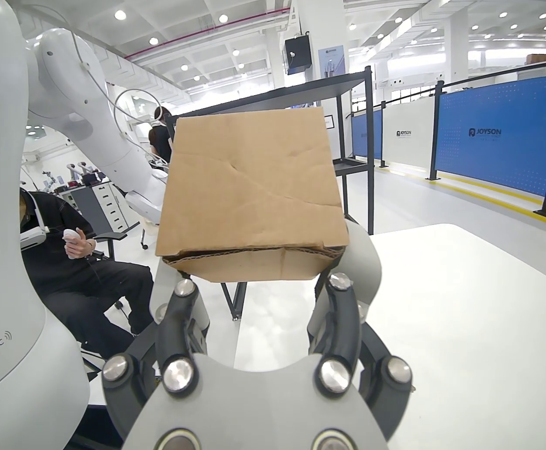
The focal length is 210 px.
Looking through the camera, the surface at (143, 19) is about 14 feet away.
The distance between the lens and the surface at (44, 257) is 2 feet.
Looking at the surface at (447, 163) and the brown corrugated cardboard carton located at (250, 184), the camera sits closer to the brown corrugated cardboard carton located at (250, 184).
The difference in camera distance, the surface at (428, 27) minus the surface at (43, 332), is 14 feet.
